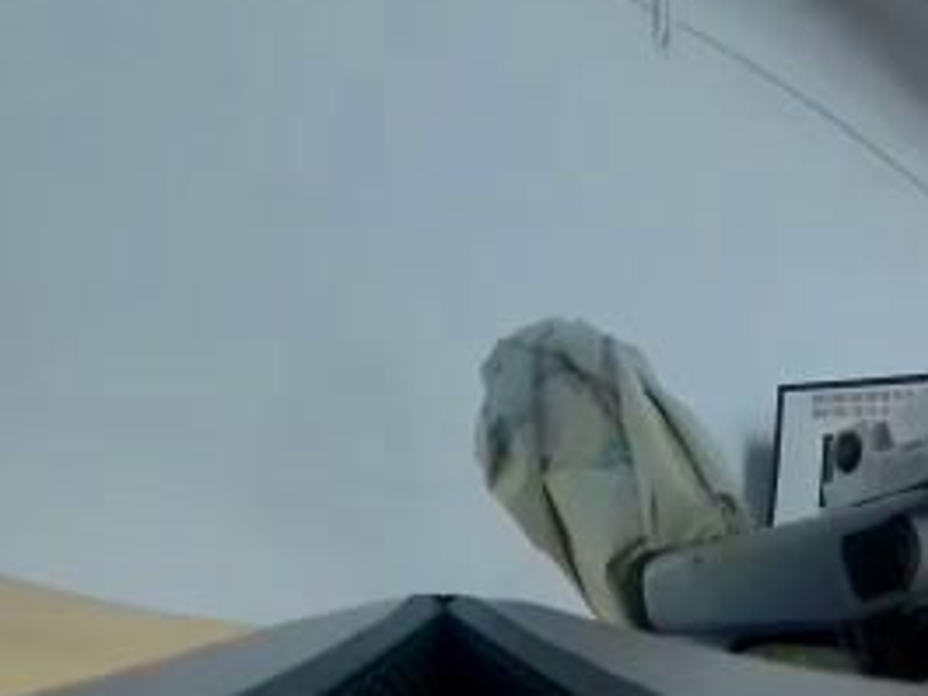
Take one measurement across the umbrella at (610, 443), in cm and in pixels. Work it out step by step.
Real size ≈ 7.3 cm
Endpoints: (516, 521), (670, 394)
Apparent size = √((670 - 516)² + (521 - 394)²) = 200 px
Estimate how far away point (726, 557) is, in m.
0.14
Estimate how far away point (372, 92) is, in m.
0.87
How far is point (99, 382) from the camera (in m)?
0.68
